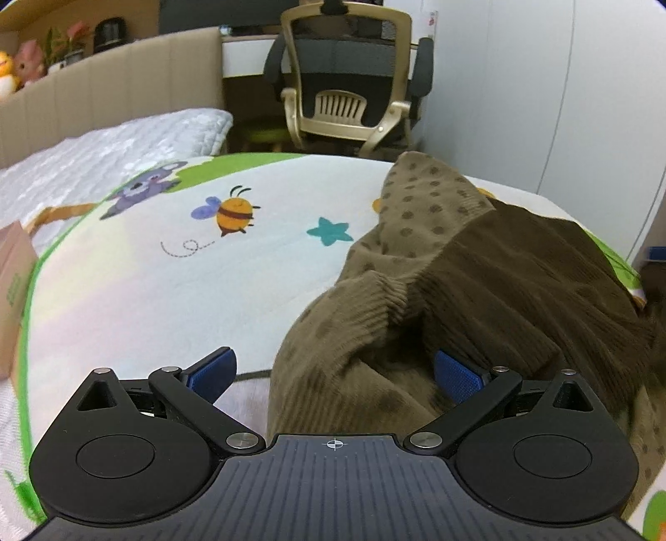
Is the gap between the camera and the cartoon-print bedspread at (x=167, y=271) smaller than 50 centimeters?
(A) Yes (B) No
A
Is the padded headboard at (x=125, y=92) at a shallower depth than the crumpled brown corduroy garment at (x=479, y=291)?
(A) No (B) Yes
A
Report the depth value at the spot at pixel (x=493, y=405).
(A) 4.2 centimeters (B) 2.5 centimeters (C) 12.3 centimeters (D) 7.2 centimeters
D
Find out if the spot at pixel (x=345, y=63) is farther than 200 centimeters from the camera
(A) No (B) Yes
A
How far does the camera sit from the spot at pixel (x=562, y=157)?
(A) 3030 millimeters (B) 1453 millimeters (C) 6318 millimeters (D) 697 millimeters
D
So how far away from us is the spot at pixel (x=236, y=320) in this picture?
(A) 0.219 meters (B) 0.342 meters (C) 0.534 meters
A
